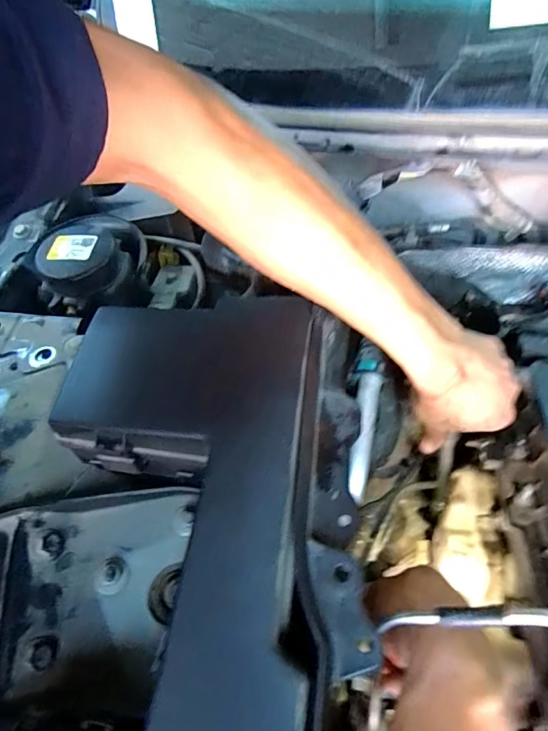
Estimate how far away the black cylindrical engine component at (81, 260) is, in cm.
45.0
